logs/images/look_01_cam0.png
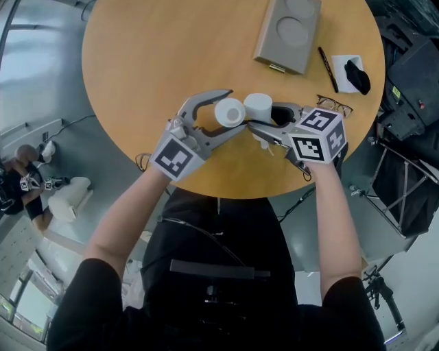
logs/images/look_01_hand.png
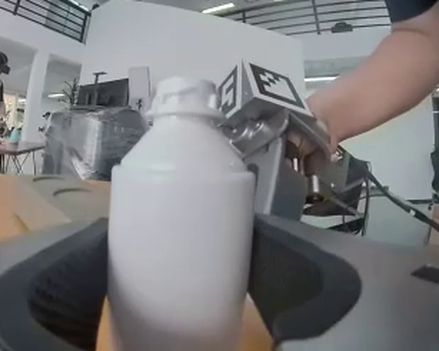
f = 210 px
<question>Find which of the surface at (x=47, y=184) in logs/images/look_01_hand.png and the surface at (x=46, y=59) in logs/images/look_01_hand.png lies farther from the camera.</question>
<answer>the surface at (x=46, y=59) in logs/images/look_01_hand.png</answer>
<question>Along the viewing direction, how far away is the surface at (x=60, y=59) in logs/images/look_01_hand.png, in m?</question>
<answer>4.18 m</answer>
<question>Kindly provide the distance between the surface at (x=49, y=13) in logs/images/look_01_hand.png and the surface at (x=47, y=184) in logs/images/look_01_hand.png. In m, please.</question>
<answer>6.65 m</answer>
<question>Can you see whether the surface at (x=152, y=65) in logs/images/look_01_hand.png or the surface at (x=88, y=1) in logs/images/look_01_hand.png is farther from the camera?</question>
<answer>the surface at (x=88, y=1) in logs/images/look_01_hand.png</answer>
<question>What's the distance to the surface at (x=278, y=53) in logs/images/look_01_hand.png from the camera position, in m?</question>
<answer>2.97 m</answer>
